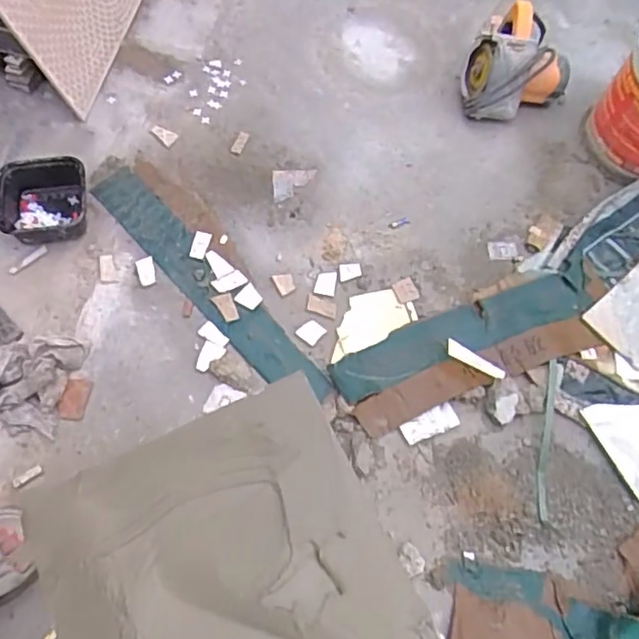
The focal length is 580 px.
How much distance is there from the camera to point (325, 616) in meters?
0.517

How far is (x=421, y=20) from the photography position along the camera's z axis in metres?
1.431

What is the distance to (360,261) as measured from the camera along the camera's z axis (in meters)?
1.098

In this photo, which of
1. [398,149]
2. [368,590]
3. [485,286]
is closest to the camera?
[368,590]

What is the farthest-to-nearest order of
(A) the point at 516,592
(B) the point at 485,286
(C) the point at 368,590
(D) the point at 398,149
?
(D) the point at 398,149
(B) the point at 485,286
(A) the point at 516,592
(C) the point at 368,590

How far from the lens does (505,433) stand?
0.998m

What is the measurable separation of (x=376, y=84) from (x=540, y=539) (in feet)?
3.305

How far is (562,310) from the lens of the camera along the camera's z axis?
3.513ft

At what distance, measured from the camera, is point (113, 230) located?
1.077 m

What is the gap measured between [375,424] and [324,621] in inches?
18.66

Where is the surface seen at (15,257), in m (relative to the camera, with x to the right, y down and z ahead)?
(-0.544, -0.111, 1.028)

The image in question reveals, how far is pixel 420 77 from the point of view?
4.467 feet

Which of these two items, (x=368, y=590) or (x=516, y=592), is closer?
(x=368, y=590)

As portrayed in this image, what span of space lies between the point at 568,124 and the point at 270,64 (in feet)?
2.244

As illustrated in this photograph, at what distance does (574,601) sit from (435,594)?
0.212 metres

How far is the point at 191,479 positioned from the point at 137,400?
45.2 centimetres

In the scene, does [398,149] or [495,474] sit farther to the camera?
[398,149]

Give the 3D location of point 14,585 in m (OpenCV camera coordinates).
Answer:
(-0.427, 0.371, 0.813)

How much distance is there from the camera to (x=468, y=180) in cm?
124.1

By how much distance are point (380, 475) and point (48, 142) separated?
0.919 metres

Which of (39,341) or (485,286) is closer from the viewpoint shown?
(39,341)

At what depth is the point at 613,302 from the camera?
109.6cm

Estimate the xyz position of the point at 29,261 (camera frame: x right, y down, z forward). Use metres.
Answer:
(-0.524, -0.106, 1.038)
